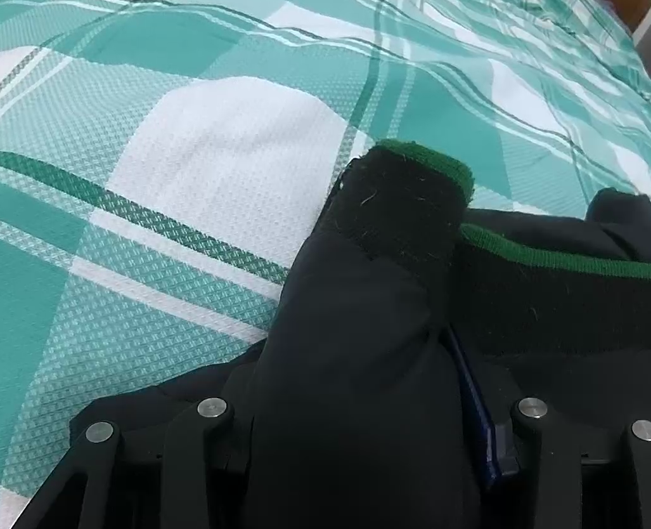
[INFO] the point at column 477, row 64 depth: 10.5 in.
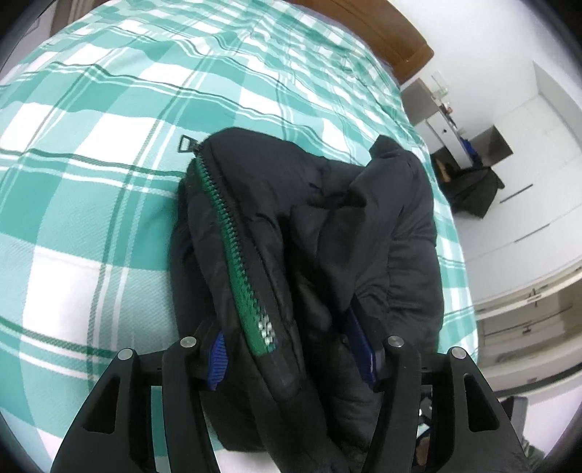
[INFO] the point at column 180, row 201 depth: 7.7 in.
